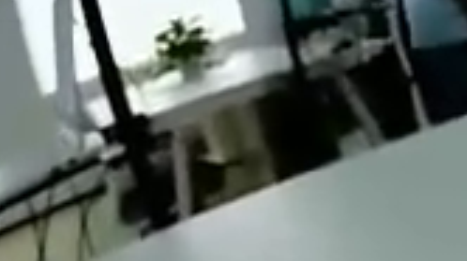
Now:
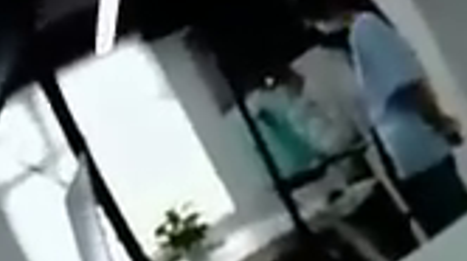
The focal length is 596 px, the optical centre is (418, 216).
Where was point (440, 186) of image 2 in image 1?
[451, 65]
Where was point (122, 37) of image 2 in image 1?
out of view
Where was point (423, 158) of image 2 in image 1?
[441, 35]
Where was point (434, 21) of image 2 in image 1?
out of view
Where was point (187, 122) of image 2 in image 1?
out of view
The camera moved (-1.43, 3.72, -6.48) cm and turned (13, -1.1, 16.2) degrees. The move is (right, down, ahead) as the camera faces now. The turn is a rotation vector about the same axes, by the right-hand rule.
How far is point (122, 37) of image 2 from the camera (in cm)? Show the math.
Same point in image 1: out of view, so can't triangulate
Depth by eye ≈ 400.6 cm
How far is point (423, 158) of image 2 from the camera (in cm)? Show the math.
Same point in image 1: (441, 35)
Lens distortion: too large to triangulate
Depth by eye ≈ 208.7 cm
